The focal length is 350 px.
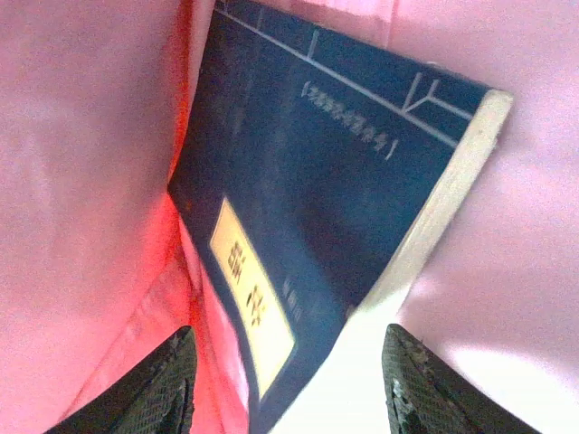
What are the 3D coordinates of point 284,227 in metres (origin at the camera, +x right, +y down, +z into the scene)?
(-0.002, 0.004, 0.124)

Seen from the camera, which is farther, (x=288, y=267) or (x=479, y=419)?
(x=288, y=267)

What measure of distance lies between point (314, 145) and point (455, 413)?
7.7cm

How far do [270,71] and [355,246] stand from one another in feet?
0.237

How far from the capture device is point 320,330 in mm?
111

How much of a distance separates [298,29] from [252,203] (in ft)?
0.210

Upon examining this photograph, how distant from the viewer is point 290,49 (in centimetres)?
11.8

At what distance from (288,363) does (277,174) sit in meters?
0.068

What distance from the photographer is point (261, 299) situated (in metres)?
0.138

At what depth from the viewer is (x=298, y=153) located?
116 mm

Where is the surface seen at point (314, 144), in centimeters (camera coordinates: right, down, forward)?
(0.7, -2.2, 11.0)

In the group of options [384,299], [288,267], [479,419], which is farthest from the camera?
[288,267]

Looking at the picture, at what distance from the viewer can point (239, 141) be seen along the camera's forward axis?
0.146m

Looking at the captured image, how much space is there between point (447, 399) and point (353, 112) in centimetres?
7.1

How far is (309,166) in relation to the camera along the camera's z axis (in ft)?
0.366

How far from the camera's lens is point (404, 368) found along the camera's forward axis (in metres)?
0.080

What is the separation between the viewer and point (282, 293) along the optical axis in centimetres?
12.6

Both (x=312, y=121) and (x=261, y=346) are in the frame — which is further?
(x=261, y=346)

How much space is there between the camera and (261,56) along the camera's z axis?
0.131m

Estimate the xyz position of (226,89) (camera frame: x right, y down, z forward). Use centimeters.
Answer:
(-2.8, -5.5, 15.3)

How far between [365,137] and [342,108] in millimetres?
13

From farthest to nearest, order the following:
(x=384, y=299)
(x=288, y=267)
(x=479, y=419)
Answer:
(x=288, y=267), (x=384, y=299), (x=479, y=419)

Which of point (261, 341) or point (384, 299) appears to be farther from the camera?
point (261, 341)
